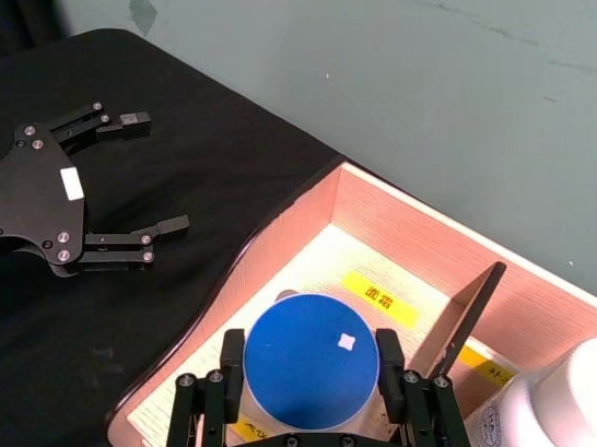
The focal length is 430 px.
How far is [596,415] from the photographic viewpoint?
0.402 ft

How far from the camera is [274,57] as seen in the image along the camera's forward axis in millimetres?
487

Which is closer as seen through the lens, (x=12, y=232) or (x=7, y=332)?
(x=12, y=232)

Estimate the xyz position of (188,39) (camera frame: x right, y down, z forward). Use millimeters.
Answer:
(-149, -250, 572)

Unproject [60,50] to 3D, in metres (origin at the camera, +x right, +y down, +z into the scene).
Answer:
(-0.341, -0.248, 0.599)

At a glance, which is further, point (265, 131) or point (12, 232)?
point (265, 131)

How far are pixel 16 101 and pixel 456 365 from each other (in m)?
0.563

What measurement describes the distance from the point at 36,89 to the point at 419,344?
21.62 inches

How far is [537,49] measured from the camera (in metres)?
0.310

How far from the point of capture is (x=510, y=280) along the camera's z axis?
23.3cm

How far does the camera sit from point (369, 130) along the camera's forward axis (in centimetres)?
45.7

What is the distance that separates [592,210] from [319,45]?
289 mm

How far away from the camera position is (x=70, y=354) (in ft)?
1.017

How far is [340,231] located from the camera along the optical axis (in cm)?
29.9

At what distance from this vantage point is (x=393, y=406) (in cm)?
13.6

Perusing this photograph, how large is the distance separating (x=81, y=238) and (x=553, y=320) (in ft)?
0.835

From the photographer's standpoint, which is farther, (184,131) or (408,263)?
(184,131)

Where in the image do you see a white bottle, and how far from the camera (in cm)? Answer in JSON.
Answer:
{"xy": [577, 412], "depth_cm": 12.5}
